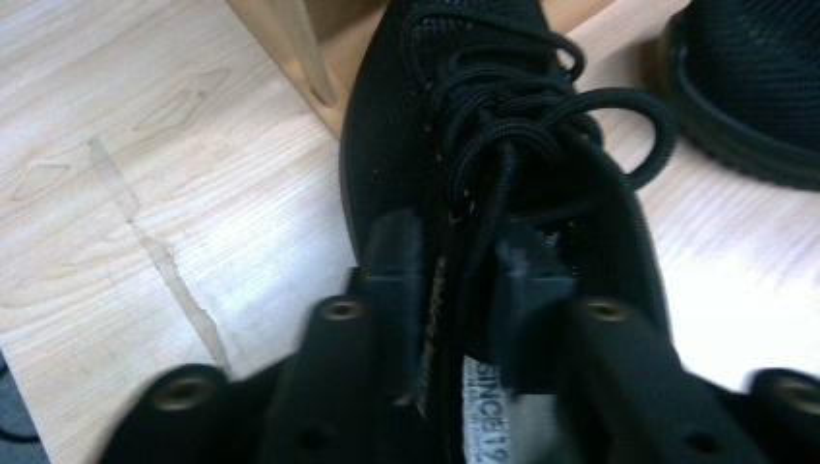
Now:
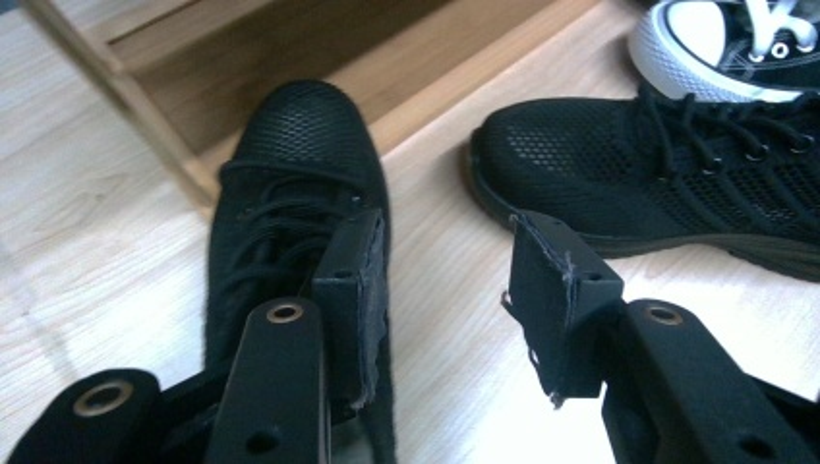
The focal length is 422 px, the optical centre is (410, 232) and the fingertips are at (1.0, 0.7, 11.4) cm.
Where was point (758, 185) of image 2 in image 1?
out of view
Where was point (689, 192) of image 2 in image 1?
out of view
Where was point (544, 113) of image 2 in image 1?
out of view
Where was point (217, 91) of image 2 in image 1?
out of view
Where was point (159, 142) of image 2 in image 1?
[267, 32]
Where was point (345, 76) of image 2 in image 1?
out of view
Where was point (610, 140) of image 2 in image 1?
out of view
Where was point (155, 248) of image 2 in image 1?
[267, 154]
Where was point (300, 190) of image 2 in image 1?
[496, 61]
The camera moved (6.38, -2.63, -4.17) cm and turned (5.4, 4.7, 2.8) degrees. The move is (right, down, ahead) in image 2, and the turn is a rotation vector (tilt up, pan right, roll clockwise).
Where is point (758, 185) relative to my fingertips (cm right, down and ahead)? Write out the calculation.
Match in image 1: out of view, so can't triangulate
Depth ≈ 20.2 cm
Right of the camera ≈ 16.9 cm
Down from the camera ≈ -2.3 cm
From the fingertips = (right, down, depth) − fingertips = (16.9, -2.3, 20.2) − (1.0, 0.7, 11.4) = (15.9, -3.0, 8.8) cm
Between the fingers? no
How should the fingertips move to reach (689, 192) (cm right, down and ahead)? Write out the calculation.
Match in image 1: out of view, so can't triangulate
Depth ≈ 21.2 cm
Right of the camera ≈ 14.2 cm
Down from the camera ≈ -2.0 cm
From the fingertips = (right, down, depth) − fingertips = (14.2, -2.0, 21.2) − (1.0, 0.7, 11.4) = (13.2, -2.7, 9.8) cm
Between the fingers? no
